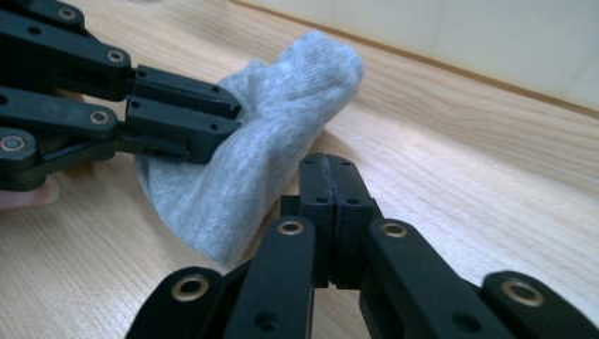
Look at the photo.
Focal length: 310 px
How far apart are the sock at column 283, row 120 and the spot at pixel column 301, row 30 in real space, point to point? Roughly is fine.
Approx. 5 inches
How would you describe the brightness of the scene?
The scene is brightly lit, and its contents are clearly visible.
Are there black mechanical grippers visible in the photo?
Yes, there are.
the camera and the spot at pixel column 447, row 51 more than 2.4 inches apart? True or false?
True
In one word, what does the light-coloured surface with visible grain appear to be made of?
Wood
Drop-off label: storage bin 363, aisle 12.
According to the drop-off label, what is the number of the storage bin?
The storage bin number is 363.
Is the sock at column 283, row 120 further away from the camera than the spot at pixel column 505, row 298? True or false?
True
